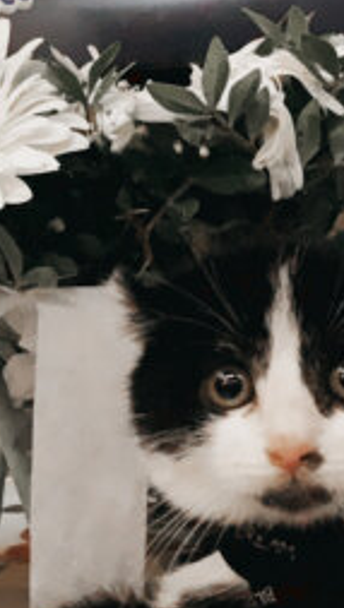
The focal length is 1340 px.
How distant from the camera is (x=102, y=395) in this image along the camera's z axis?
58 centimetres

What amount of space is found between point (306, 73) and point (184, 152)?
0.07 m

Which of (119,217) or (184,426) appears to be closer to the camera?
(184,426)

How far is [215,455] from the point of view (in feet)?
1.59

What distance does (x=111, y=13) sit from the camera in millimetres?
2875

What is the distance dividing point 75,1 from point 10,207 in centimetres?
233

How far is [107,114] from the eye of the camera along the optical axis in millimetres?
612

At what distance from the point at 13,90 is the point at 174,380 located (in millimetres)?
153

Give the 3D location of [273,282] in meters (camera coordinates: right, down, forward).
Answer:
(0.04, -0.01, 0.50)

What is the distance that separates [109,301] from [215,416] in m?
0.11

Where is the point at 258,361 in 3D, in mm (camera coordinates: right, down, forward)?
(32, 21, 489)

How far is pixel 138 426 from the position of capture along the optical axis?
1.70 feet

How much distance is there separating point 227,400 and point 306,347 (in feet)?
0.12

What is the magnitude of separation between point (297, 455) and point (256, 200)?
0.16 meters

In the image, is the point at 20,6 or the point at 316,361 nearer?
the point at 316,361

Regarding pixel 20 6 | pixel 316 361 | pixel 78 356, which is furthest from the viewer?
pixel 20 6

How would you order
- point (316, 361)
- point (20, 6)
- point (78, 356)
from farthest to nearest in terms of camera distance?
point (20, 6)
point (78, 356)
point (316, 361)

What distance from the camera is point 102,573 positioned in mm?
589

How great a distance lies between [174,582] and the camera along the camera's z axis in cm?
52

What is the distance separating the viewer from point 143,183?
61 centimetres

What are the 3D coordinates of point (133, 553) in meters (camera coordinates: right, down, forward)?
(-0.02, 0.11, 0.58)

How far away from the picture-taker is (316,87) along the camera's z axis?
0.60 meters
